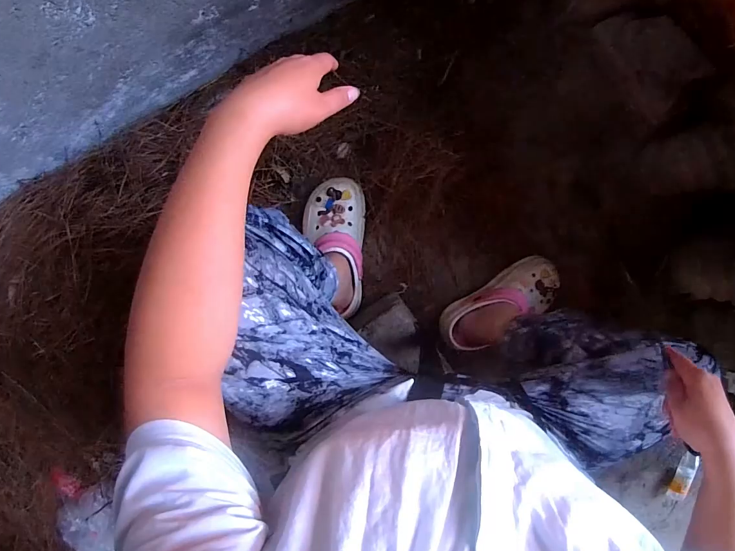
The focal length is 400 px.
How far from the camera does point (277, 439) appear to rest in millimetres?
406

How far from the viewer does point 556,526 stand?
0.638 ft

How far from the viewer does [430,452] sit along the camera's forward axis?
0.795 feet

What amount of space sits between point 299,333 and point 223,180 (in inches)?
6.92

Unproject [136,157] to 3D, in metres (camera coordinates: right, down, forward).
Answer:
(-0.485, -0.225, 0.684)

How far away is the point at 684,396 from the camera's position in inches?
11.16

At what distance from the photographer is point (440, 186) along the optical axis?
679mm

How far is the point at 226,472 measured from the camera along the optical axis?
0.695 ft

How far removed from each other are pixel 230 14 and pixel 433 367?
0.649 metres

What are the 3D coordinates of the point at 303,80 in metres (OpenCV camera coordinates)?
(-0.055, -0.149, 0.278)

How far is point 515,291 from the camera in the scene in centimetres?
68.0

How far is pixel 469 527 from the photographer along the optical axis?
19.7 cm

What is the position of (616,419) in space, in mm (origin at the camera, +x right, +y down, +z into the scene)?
(309, 193, 409)

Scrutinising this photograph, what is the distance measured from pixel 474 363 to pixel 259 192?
0.534 m

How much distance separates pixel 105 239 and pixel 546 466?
0.777 metres

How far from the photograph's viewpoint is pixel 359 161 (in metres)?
0.720

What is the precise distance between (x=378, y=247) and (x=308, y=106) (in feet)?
1.618
